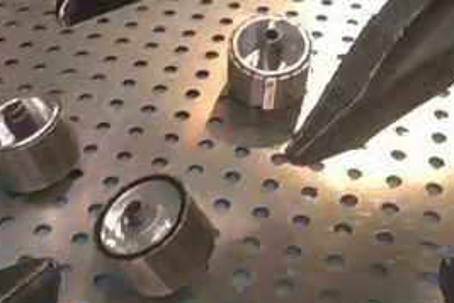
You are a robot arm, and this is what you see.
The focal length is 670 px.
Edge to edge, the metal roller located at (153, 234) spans 3.2 cm.
